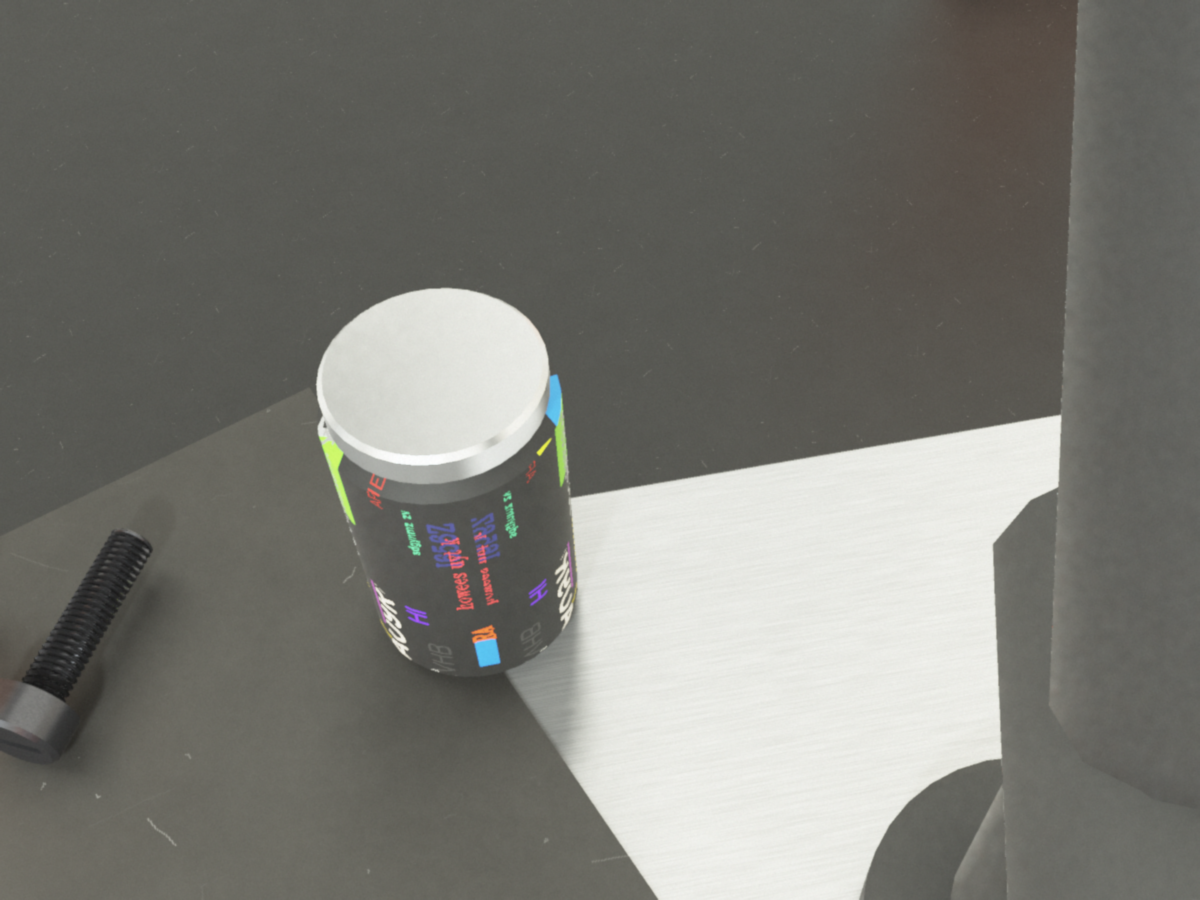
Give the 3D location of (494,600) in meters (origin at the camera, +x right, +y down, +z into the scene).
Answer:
(-0.041, 0.058, 0.505)

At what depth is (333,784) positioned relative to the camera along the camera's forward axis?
52.8cm

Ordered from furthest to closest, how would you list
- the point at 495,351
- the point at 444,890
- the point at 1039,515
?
the point at 444,890 > the point at 495,351 > the point at 1039,515

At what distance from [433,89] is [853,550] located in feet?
6.19

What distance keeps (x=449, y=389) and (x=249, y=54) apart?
213.1cm

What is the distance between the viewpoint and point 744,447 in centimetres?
180.0

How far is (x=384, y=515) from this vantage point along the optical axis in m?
0.46

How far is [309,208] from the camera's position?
212.5cm

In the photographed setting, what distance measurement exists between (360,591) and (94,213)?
5.797 ft

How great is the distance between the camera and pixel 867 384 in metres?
1.86

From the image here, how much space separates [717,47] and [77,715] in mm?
2040

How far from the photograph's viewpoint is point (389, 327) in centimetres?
47.2

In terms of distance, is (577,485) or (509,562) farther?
(577,485)

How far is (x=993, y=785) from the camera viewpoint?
48.4 cm

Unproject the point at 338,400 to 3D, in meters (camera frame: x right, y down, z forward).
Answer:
(-0.090, -0.017, 0.452)

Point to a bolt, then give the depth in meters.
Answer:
(66, 654), 0.538 meters

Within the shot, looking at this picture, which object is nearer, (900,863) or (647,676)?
(900,863)

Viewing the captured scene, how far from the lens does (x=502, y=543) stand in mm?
478
